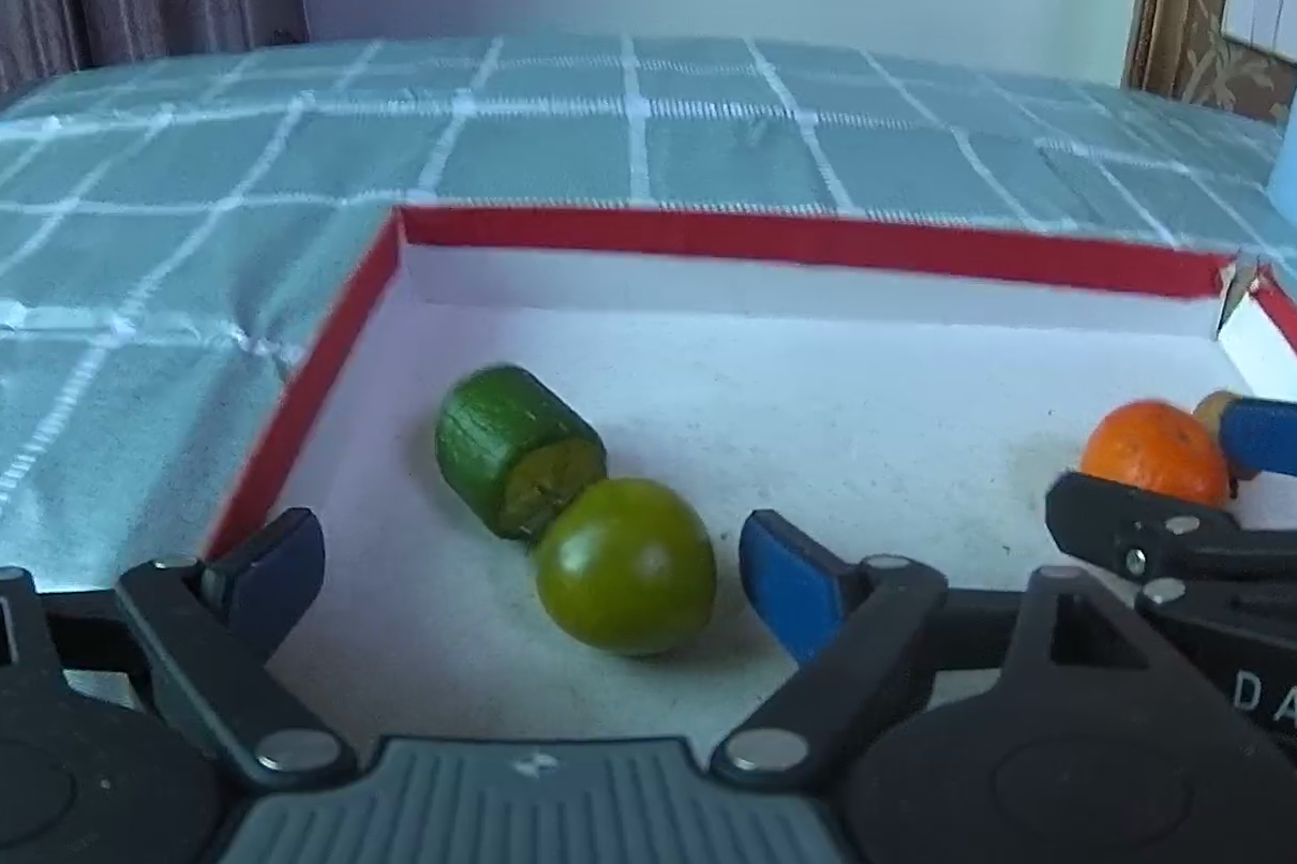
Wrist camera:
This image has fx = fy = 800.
If the orange at (x=1148, y=444) slides left in the image, does the sideways gap between it and the green fruit at (x=624, y=565) get smaller? Return JSON.
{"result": "yes"}
Is it wrong to say the orange at (x=1148, y=444) isn't to the right of the cut green chunk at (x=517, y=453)? Return JSON.
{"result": "yes"}
